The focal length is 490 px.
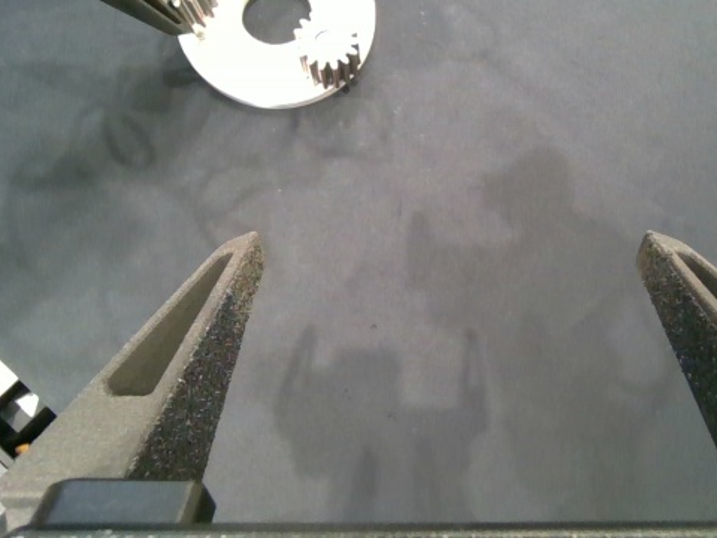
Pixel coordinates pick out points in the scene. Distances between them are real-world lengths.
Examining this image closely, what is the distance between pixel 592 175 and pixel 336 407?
237mm

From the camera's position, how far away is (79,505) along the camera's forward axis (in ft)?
0.213

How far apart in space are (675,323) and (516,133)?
10.29 inches

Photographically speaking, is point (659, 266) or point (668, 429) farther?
point (668, 429)

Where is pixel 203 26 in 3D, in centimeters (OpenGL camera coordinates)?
(-10.4, 16.5, -33.9)

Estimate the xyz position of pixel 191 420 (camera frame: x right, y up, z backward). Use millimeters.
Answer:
(-29, -27, -88)

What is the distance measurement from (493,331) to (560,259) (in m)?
0.069

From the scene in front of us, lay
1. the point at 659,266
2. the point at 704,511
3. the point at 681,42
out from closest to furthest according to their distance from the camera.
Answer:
1. the point at 659,266
2. the point at 704,511
3. the point at 681,42

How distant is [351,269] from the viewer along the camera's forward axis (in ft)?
1.066

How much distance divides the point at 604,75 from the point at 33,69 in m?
0.403

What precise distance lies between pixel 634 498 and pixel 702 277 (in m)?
0.267

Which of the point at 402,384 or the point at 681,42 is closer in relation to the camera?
the point at 402,384

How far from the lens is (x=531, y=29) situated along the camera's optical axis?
347 millimetres

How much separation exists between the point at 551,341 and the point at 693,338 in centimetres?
23.0

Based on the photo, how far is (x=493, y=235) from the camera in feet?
1.066

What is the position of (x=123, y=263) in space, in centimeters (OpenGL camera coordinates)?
(-15.2, 0.3, -33.1)

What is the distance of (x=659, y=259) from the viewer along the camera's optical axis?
0.356 ft

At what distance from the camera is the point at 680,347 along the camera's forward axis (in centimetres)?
9.9

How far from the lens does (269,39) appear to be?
0.350 meters

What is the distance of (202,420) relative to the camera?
0.302 feet

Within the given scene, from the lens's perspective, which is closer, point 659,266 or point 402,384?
point 659,266

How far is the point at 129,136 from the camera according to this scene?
344mm

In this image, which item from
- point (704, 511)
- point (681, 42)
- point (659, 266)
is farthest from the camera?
point (681, 42)
